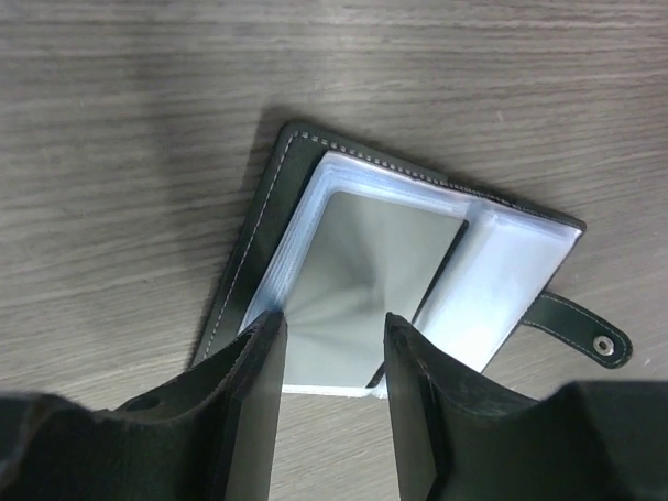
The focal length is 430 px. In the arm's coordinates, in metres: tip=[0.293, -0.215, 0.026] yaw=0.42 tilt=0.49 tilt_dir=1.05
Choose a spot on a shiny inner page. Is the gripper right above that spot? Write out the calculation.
Shiny inner page: pixel (363, 275)
Where the gripper would land: (324, 307)
Gap right in the image ~ 0.014 m
Gap up in the image ~ 0.010 m
Image right, in the arm's axes = (cos(yaw), sin(yaw)) = (cos(0.42), sin(0.42)) = (0.913, 0.408)
Image up, in the arm's axes = (-sin(yaw), cos(yaw)) = (-0.408, 0.913)
Move = gap right * image right + gap up * image up = 0.014 * (0.913, 0.408) + 0.010 * (-0.408, 0.913) = (0.009, 0.015) m
Goal = tip + move = (0.293, -0.215) + (0.009, 0.015) = (0.302, -0.200) m
Distance to move = sqrt(0.009**2 + 0.015**2) = 0.017 m
Lined up (within 0.02 m)? 0.017 < 0.02, so yes
